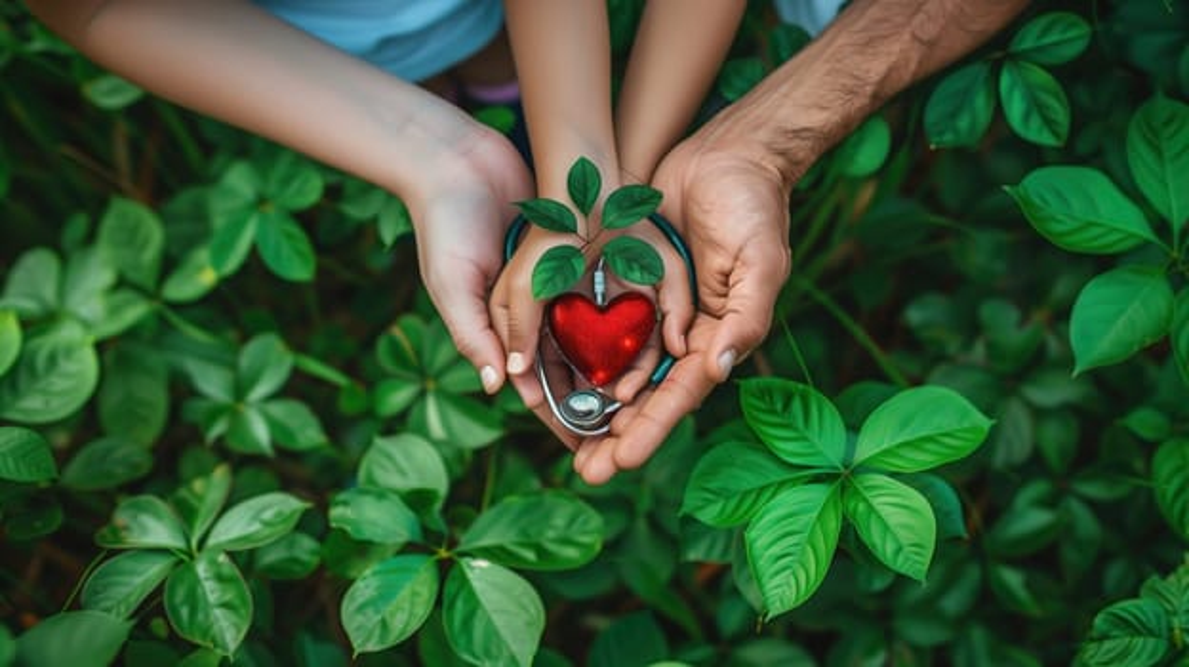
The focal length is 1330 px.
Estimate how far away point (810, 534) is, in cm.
59.2
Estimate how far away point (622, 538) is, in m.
0.765
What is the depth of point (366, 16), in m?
0.795
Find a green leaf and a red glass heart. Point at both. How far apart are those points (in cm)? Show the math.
Green leaf: at (1081, 210), depth: about 64.6 cm
Red glass heart: at (601, 332), depth: about 66.3 cm
Offset across the image: about 24.1 cm
Depth offset = 66.3 - 64.6 = 1.7 cm
Total distance = sqrt(offset across the image^2 + depth offset^2) = sqrt(24.1^2 + 1.7^2) = 24.2 cm
